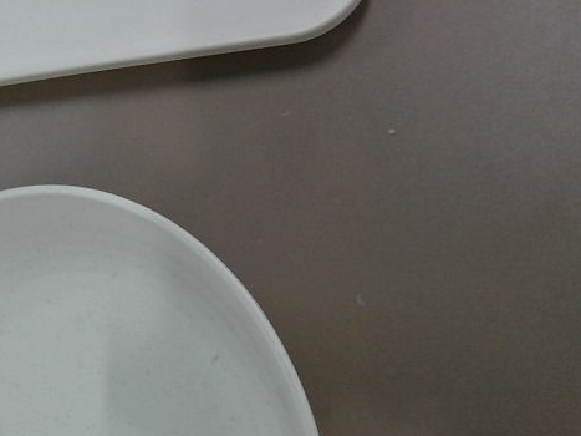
Prompt: Determine whether the surface at <102, 137> or the surface at <376, 246> is closer to the camera.
Response: The closer one is the surface at <376, 246>.

Prompt: Distance, the surface at <376, 246> to the surface at <102, 137>? Give it in centimeters.
Response: About 14.3 centimetres.

Prompt: Give me the range from the camera to the surface at <363, 365>. Give it in centimeters.
Response: Close to 21.5 centimetres.

Prompt: which is nearer, the surface at <290, 30> or the surface at <87, 298>
Response: The surface at <87, 298> is closer to the camera.

Prompt: If I'm looking through this camera, how far away is the surface at <477, 379>? Give it in centimeters.
Response: The camera is 20.2 centimetres from the surface at <477, 379>.

